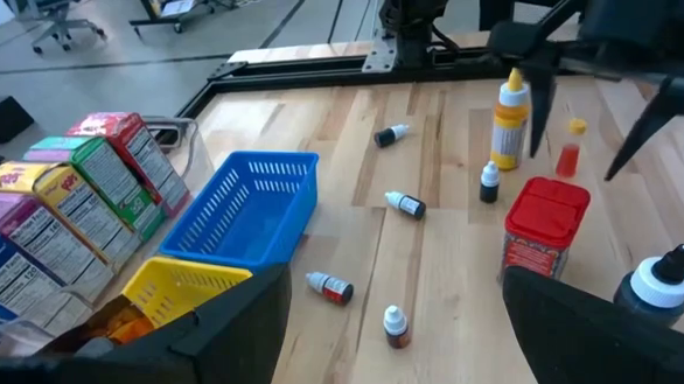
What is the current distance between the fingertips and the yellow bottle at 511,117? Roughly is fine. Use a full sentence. The distance separating the yellow bottle at 511,117 from the fingertips is 334 millimetres.
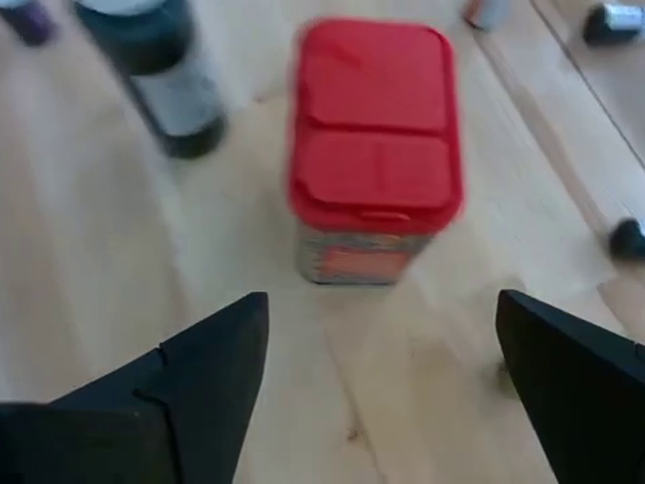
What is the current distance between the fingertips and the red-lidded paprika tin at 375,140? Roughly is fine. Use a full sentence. The distance separating the red-lidded paprika tin at 375,140 from the fingertips is 45 millimetres.
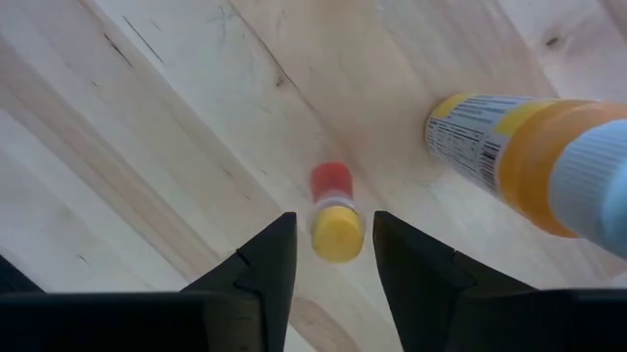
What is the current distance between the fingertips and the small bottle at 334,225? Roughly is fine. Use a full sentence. The distance separating the small bottle at 334,225 from the fingertips is 13 millimetres.
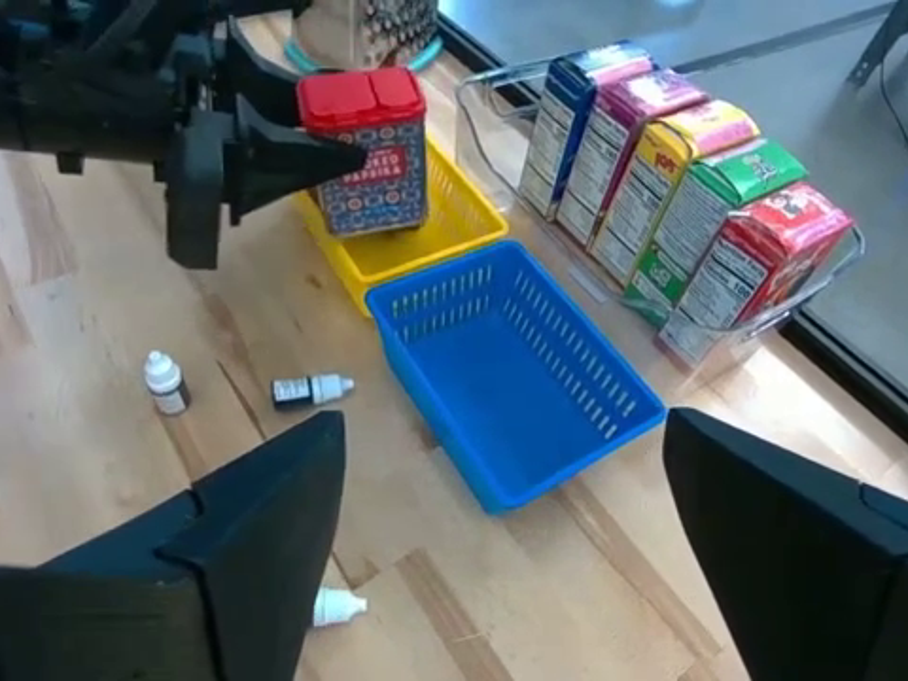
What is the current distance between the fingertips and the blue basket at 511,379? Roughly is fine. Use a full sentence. The distance separating the blue basket at 511,379 from the fingertips is 295 millimetres.
